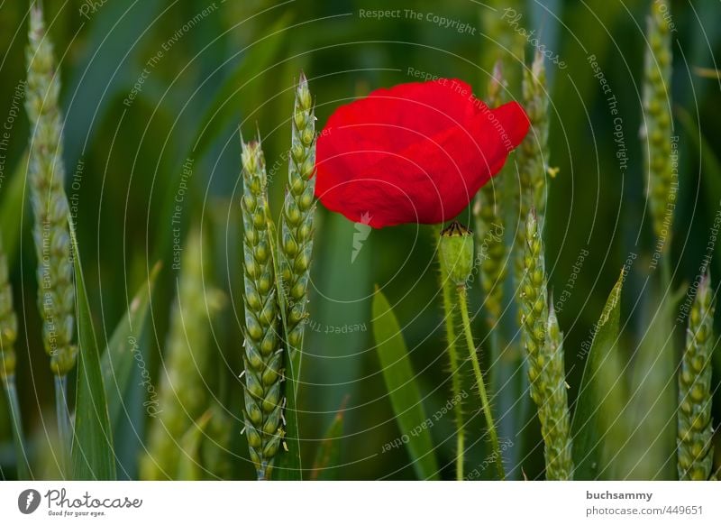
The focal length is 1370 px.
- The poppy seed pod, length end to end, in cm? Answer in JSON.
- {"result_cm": 1.6}
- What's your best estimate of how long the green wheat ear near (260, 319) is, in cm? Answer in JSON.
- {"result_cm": 7.9}
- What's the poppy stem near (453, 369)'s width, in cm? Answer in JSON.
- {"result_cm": 0.2}
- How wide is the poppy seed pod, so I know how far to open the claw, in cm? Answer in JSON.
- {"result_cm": 0.8}
